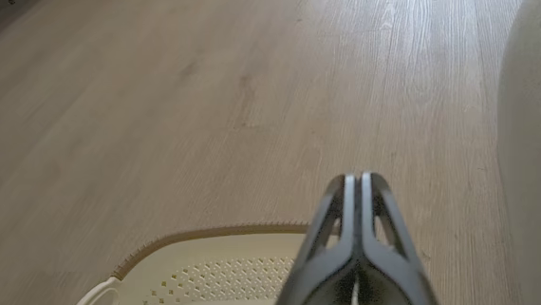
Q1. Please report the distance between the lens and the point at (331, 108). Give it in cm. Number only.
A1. 88.2

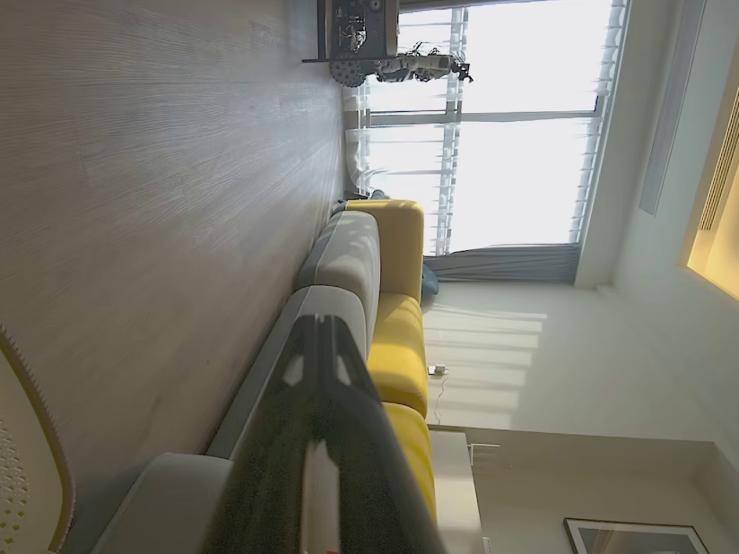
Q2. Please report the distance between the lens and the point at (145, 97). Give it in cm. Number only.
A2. 82.4

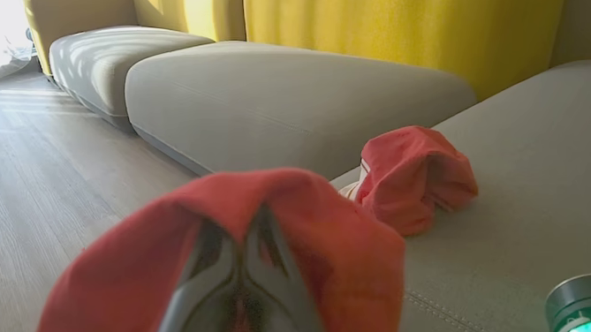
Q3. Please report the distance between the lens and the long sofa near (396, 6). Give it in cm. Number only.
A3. 132.1

